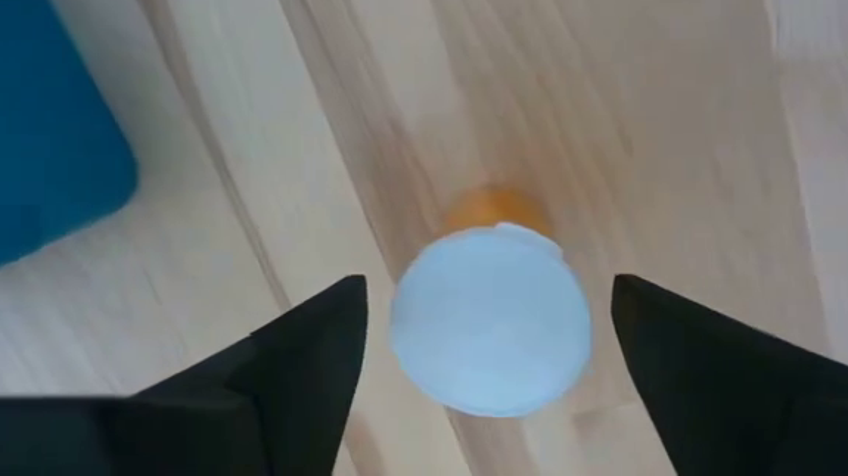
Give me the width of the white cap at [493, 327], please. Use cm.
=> 4.6 cm
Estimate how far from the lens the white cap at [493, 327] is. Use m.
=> 0.109 m
